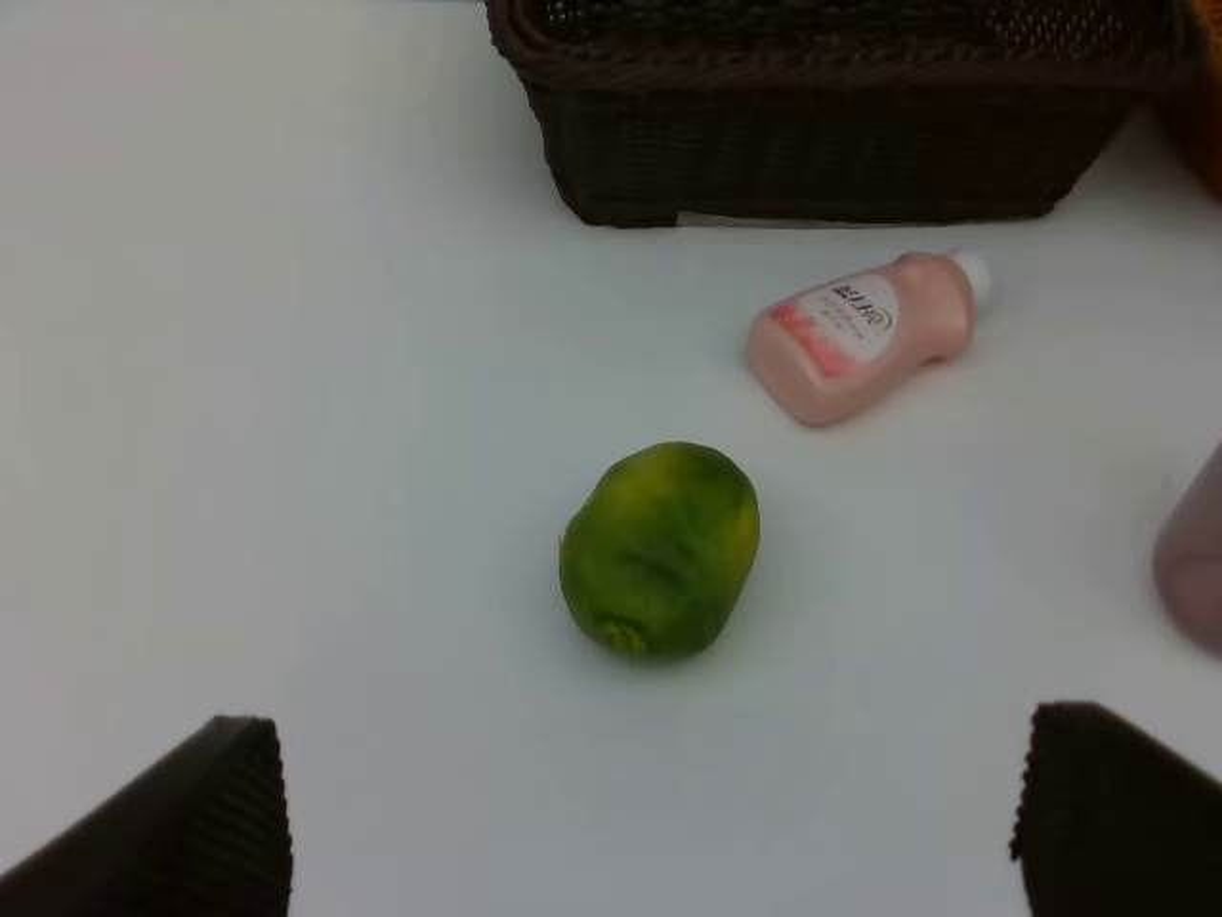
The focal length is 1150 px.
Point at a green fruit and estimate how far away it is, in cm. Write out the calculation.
Position in the image: (659, 545)
Edges: (614, 648), (703, 447)
Size in pixels = sqrt((703 - 614)^2 + (648 - 447)^2) = 220 px
Real size ≈ 7.3 cm
Depth = focal length * real size / size in pixels = 1150 * 7.3 / 220 = 38.2 cm
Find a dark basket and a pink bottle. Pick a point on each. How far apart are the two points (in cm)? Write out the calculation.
Dark basket: at (770, 109), depth ≈ 44.5 cm
Pink bottle: at (842, 342), depth ≈ 43.2 cm
Gap in the image plane ≈ 9.4 cm
Depth gap = 44.5 - 43.2 = 1.3 cm
Straight-line distance = sqrt(gap in the image plane^2 + depth gap^2) = sqrt(9.4^2 + 1.3^2) = 9.5 cm
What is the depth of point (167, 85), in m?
0.560
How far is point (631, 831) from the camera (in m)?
0.351
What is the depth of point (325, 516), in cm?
41.5
